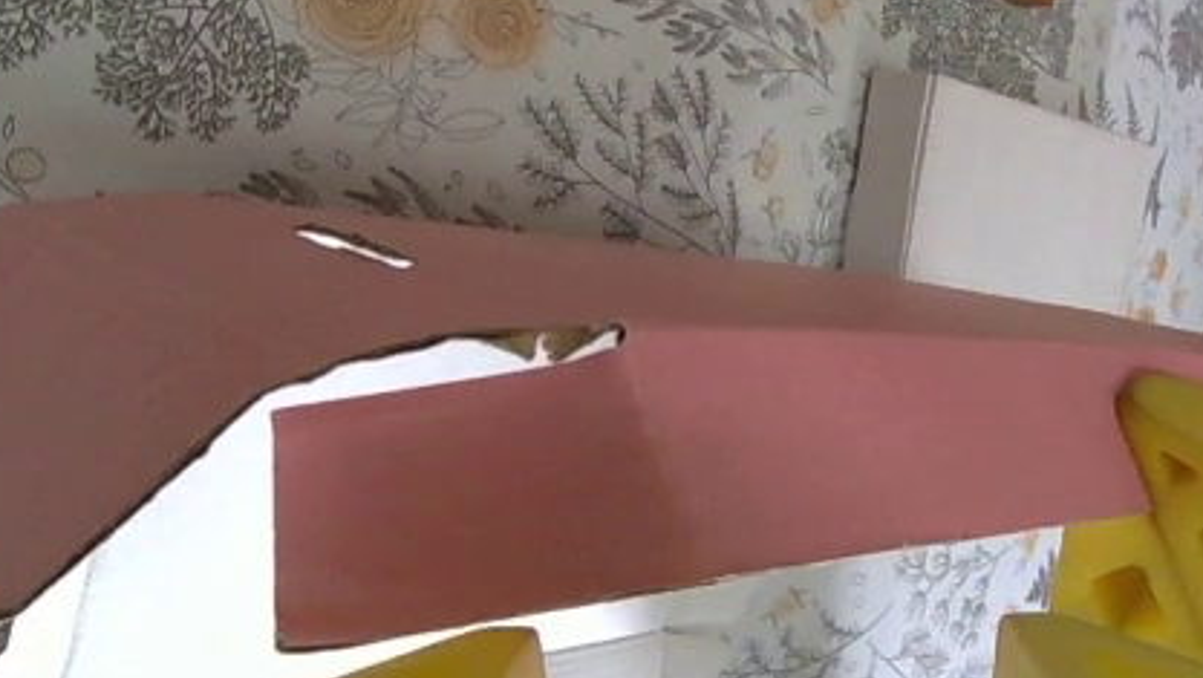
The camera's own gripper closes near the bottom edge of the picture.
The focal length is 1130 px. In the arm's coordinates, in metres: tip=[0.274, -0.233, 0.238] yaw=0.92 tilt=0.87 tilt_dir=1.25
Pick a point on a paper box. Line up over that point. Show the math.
Paper box: at (777, 419)
Spot straight below the gripper: (660, 621)
Gap right in the image ≈ 0.020 m
Gap up in the image ≈ 0.013 m
Image right, in the arm's axes = (cos(yaw), sin(yaw)) = (cos(0.92), sin(0.92)) = (0.606, 0.796)
Image up, in the arm's axes = (-sin(yaw), cos(yaw)) = (-0.796, 0.606)
Move = gap right · image right + gap up · image up = 0.020 · (0.606, 0.796) + 0.013 · (-0.796, 0.606) = (0.002, 0.024) m
Target = tip + move = (0.274, -0.233) + (0.002, 0.024) = (0.276, -0.209) m
Distance to move = √(0.002² + 0.024²) = 0.024 m
Lined up before the move (within 0.02 m)? 0.024 ≥ 0.02, so no
